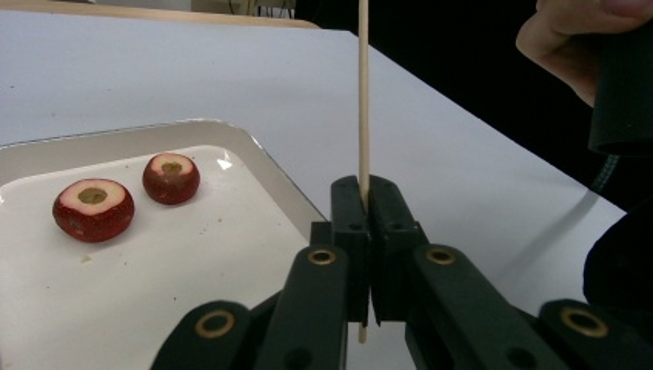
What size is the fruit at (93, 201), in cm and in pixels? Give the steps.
Physical span ≈ 3.1 cm
Opposite edges: (93, 179), (93, 242)
Span in the image = 242 - 179 = 63 px
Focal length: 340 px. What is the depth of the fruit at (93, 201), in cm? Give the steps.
Depth = focal length × physical span / span in the image = 340 × 3.1 / 63 = 16.7 cm
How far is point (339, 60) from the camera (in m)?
0.45
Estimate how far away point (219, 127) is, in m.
0.23
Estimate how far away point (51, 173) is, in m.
0.18
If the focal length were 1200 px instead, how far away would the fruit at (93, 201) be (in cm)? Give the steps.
Depth = focal length × physical span / span in the image = 1200 × 3.1 / 63 = 59.0 cm
